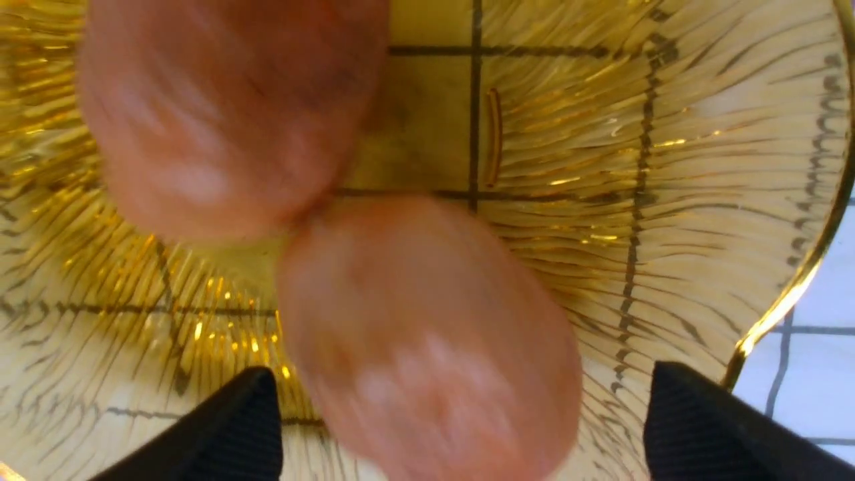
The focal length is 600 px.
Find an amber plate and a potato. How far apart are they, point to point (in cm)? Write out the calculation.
Amber plate: at (628, 124), depth ≈ 16.6 cm
Potato: at (431, 338), depth ≈ 12.5 cm
Difference across the image ≈ 7.5 cm
Depth difference = 16.6 - 12.5 = 4.1 cm
Total distance = √(difference across the image² + depth difference²) = √(7.5² + 4.1²) = 8.5 cm
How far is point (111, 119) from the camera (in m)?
0.12
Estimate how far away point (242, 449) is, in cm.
10.1
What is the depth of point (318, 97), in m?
0.12
